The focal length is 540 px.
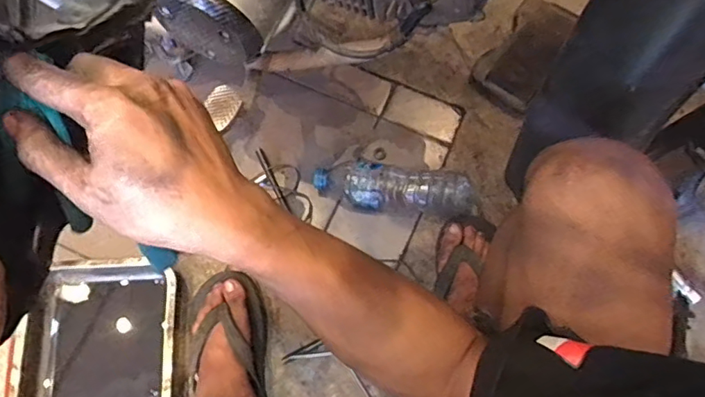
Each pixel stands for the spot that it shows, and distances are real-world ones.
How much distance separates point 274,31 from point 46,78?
13.34 inches

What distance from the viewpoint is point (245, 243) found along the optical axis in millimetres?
293

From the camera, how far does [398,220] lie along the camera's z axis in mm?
845

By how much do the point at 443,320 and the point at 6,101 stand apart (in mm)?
306

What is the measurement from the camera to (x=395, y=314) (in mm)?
366

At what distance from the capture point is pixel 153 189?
0.269 metres

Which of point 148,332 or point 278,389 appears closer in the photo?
point 278,389

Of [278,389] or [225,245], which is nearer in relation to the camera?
[225,245]

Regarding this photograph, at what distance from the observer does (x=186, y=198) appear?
0.902 ft

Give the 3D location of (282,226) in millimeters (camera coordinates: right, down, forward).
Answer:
(-41, 16, 311)

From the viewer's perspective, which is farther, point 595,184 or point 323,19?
point 323,19

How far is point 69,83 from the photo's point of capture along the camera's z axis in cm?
26.4

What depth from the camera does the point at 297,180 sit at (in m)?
0.857

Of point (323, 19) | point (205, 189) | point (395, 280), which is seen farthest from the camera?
point (323, 19)

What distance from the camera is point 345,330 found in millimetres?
359

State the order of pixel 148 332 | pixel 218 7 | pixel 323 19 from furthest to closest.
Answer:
pixel 323 19, pixel 148 332, pixel 218 7

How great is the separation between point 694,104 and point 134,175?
2.899 feet

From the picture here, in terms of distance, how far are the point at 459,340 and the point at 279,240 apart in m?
0.171

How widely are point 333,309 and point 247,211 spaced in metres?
0.094

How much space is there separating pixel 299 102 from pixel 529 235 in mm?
608

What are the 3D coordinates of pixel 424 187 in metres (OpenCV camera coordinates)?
(0.107, -0.016, 0.797)

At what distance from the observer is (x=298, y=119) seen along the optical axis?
896mm

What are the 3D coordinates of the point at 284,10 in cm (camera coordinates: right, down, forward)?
(-7.3, -20.4, 58.1)
